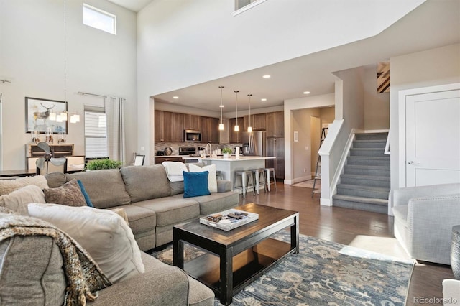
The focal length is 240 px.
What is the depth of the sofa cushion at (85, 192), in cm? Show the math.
Endpoints: (78, 179), (91, 207)
Real size ≈ 30.2 cm
Size in pixels = sqrt((91 - 78)^2 + (207 - 179)^2) = 31 px
Depth = focal length * real size / size in pixels = 240 * 30.2 / 31 = 233.8 cm
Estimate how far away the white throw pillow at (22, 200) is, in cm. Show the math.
Endpoints: (0, 205), (42, 189)
Real size ≈ 28.1 cm
Size in pixels = sqrt((42 - 0)^2 + (205 - 189)^2) = 45 px
Depth = focal length * real size / size in pixels = 240 * 28.1 / 45 = 149.9 cm
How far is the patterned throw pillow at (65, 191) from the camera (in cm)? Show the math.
Endpoints: (43, 193), (82, 193)
Real size ≈ 33.6 cm
Size in pixels = 82 - 43 = 39 px
Depth = focal length * real size / size in pixels = 240 * 33.6 / 39 = 206.8 cm
